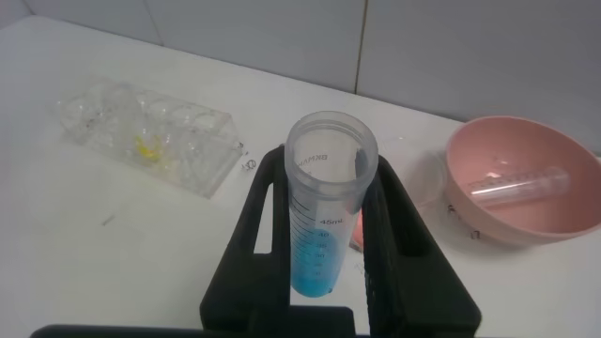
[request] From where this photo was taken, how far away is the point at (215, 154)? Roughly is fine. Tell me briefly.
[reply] Maybe 405 mm.
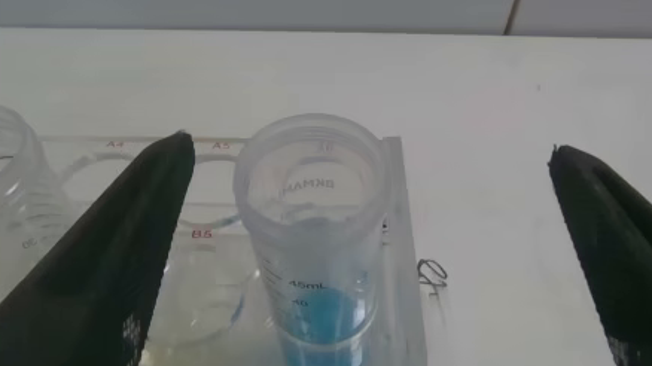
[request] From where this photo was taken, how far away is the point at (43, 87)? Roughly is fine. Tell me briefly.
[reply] Maybe 301 mm.
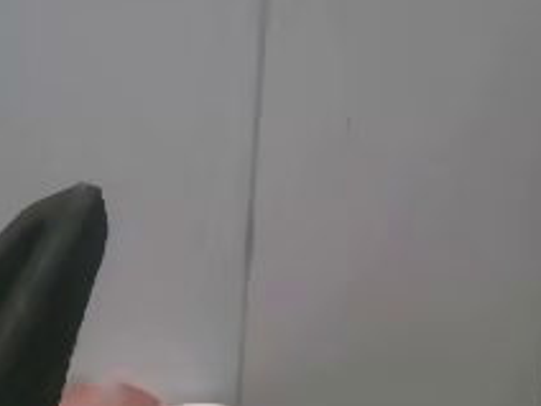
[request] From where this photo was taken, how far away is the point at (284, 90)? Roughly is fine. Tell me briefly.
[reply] Maybe 769 mm.
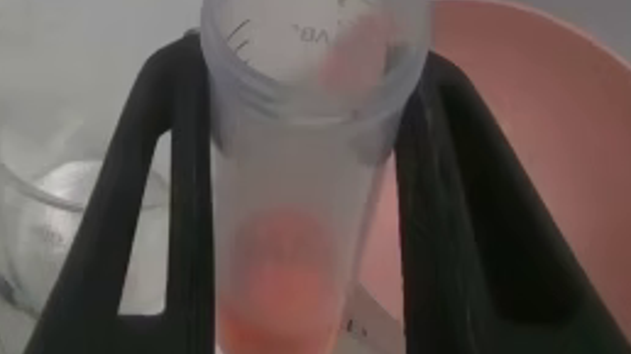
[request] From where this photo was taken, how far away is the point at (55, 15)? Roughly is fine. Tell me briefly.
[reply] Maybe 348 mm.
